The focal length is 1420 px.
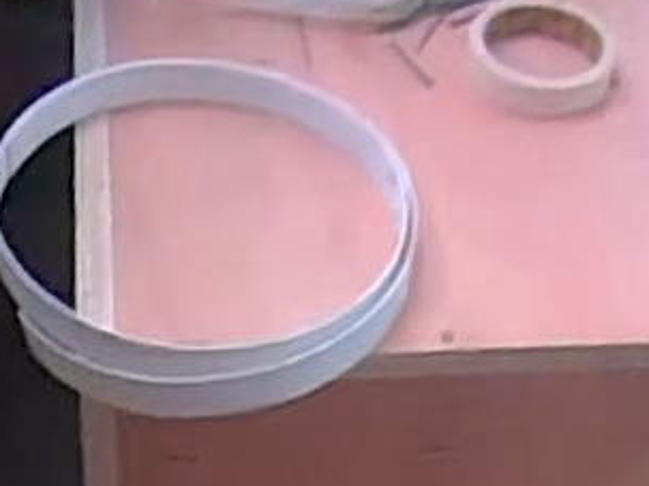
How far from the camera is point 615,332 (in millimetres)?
802

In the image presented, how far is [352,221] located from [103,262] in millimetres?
151

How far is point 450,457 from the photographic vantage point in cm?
84.9

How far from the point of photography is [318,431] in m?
0.809

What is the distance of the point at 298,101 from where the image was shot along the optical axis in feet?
2.970

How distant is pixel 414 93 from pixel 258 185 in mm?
137

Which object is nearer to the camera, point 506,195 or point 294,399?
point 294,399

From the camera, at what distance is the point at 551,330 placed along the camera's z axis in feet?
2.594

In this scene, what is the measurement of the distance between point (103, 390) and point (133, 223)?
0.114 m

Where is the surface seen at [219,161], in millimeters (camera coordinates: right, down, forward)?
(-64, -49, 860)

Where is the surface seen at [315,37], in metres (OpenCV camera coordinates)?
(-0.006, -0.137, 0.948)

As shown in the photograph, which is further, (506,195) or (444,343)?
(506,195)

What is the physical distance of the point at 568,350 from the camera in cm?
79.5

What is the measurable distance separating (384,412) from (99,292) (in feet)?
0.567

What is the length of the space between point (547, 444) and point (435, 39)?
289 mm

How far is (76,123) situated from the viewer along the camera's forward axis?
34.06 inches

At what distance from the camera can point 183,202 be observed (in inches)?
32.71

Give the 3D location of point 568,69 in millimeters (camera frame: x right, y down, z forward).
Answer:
(158, -113, 946)

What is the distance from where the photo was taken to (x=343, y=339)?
739 mm

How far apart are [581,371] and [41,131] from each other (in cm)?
34.5
